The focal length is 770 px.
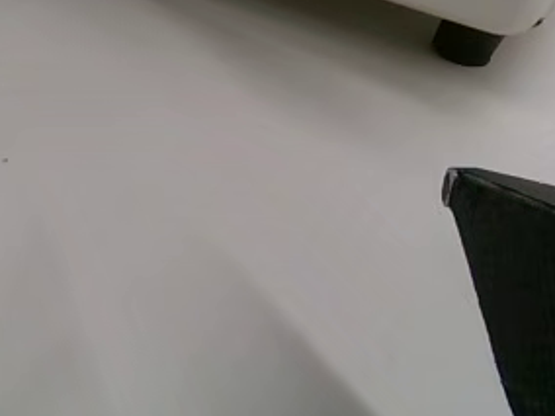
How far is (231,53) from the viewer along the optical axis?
22.5 centimetres

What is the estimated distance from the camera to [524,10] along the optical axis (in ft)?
0.67

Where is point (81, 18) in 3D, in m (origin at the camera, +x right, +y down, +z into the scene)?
(-0.058, -0.057, 0.223)

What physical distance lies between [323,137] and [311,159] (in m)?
0.01

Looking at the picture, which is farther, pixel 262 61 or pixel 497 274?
pixel 262 61

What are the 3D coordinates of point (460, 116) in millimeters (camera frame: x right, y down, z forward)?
(49, -26, 220)

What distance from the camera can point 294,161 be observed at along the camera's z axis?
0.19 m

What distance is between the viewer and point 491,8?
206mm

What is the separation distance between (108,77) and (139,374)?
9.7 centimetres

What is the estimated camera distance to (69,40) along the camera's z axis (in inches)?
8.42

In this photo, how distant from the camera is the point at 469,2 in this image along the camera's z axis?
208mm

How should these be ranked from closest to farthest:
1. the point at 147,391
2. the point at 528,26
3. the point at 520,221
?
the point at 520,221, the point at 147,391, the point at 528,26

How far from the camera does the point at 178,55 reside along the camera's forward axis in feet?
0.72

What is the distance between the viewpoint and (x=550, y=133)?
222 millimetres

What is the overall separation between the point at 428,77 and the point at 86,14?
0.337 ft

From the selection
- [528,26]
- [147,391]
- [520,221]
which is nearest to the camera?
[520,221]

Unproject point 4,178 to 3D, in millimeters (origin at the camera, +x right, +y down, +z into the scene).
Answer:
(-60, -6, 163)

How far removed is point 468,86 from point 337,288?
3.85 inches

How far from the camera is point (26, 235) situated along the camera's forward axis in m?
0.15

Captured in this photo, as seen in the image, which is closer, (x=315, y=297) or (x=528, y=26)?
(x=315, y=297)

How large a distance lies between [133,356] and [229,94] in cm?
9.3

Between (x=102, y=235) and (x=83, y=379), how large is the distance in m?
0.04

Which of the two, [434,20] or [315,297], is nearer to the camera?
[315,297]
